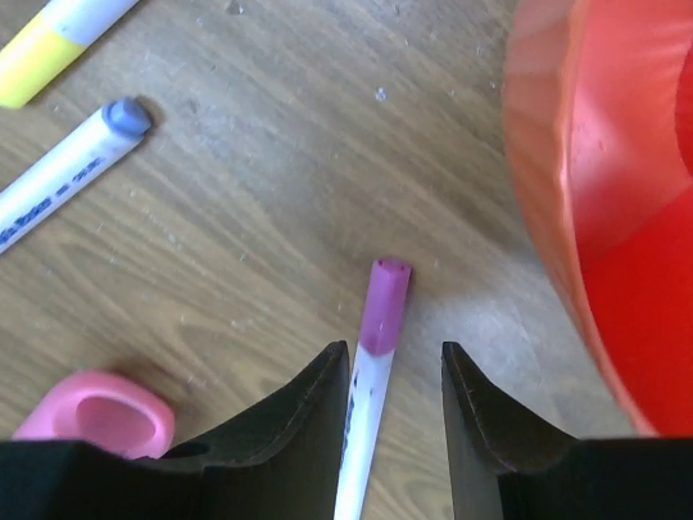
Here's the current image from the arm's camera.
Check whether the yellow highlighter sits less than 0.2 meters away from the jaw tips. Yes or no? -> Yes
